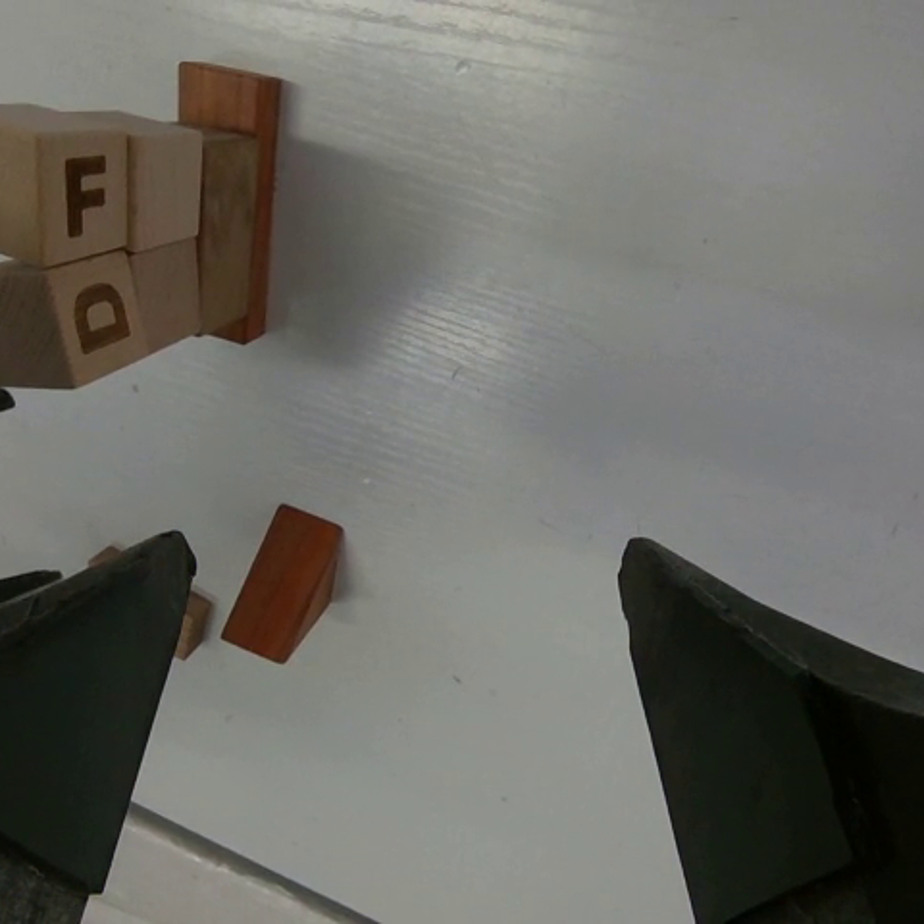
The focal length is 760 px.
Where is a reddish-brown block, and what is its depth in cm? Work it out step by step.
Location: (287, 588)
Endpoints: (260, 653), (319, 517)
Apparent size = sqrt((319 - 260)^2 + (653 - 517)^2) = 148 px
Physical size: about 5.9 cm
Depth = focal length * physical size / apparent size = 760 * 5.9 / 148 = 30.3 cm
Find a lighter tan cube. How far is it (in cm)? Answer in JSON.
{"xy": [164, 153], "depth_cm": 20.1}
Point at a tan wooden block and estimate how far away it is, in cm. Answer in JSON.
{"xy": [31, 174], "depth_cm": 16.6}
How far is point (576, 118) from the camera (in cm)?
22.0
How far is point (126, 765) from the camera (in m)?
0.12
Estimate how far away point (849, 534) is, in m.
0.24
